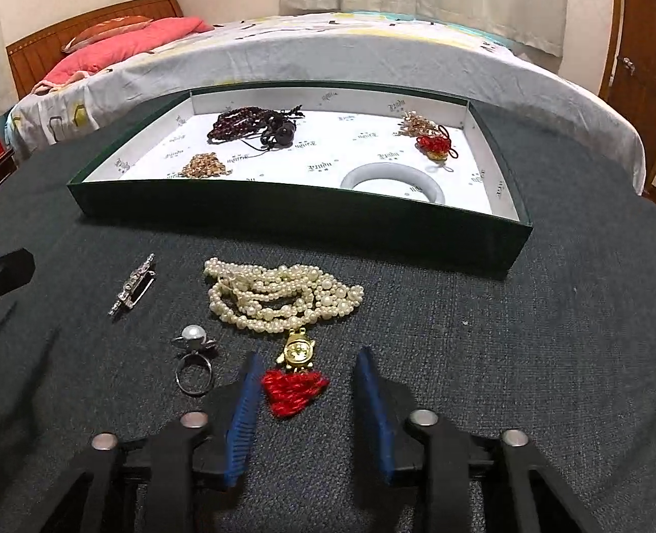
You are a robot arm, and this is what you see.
### How far apart are the spot at <116, 281> and the spot at <140, 212> in real space, point to point (cm)? Roughly is fine.
6

### From this vantage point, how far off is the spot at <234, 232> (cm)? Roughly is fine.
18

### i need the depth for the spot at <116, 281>
Measure in cm. Roughly is fine.
16

### I'm trying to figure out if the spot at <499, 312> or the spot at <140, 212> is closer to the camera. Which?
spot at <499, 312>

### how far away is the spot at <181, 101> from the camera in this shot
Measure in cm. Roughly is fine.
31

### For this image, determine the depth of the spot at <566, 265>. Measure in cm. Roughly is fine.
17

### Need depth of the spot at <533, 91> from the camera. Measure in cm. Roughly is fine.
38

### How far would I have to move to get from the spot at <234, 232> to the spot at <499, 312> in a straight line (cm)? Roughly is fine.
16

